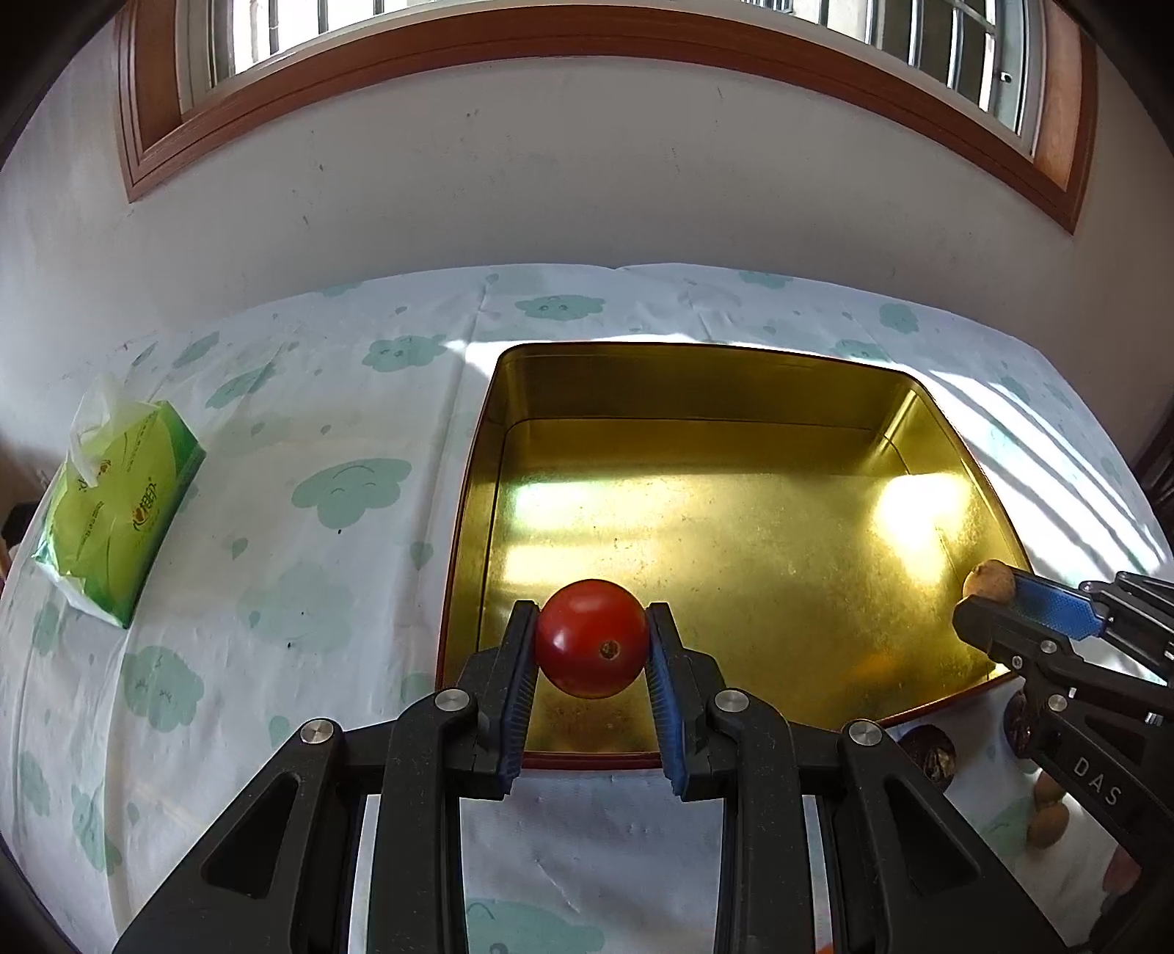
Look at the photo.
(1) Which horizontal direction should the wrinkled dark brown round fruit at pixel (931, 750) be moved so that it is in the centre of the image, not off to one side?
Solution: left
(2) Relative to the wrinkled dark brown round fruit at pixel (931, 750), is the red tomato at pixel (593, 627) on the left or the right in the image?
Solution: left
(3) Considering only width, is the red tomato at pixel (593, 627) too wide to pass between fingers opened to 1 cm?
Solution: yes
